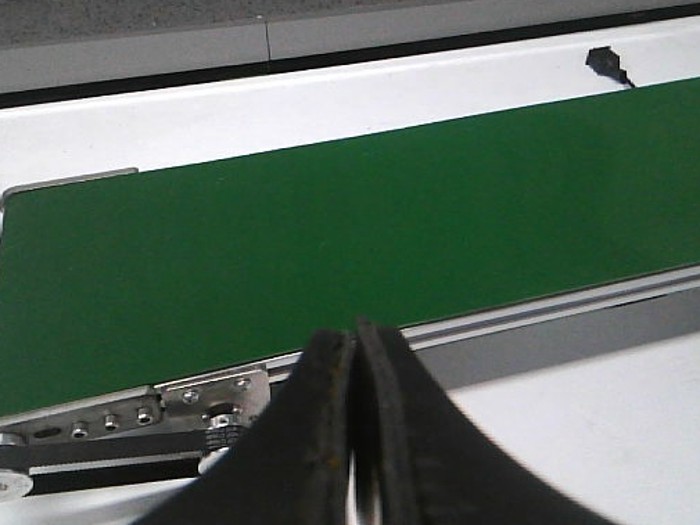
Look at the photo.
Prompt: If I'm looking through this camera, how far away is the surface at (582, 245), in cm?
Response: 37.4 centimetres

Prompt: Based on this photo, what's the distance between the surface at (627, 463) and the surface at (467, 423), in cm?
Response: 32.4 centimetres

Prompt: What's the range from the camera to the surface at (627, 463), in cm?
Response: 36.9 centimetres

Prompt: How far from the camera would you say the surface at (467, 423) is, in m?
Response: 0.086 metres

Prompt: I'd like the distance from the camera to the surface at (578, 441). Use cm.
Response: 37.7 centimetres

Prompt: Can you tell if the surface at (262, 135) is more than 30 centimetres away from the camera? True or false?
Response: true

